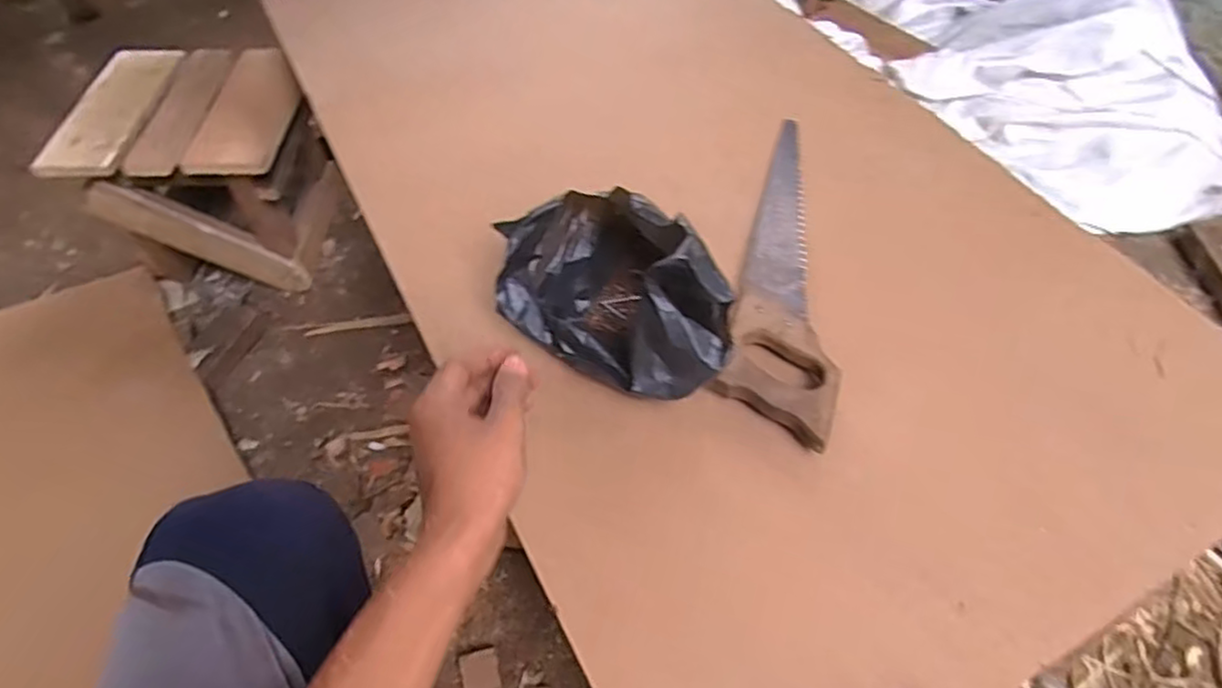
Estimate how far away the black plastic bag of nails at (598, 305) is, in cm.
56.8
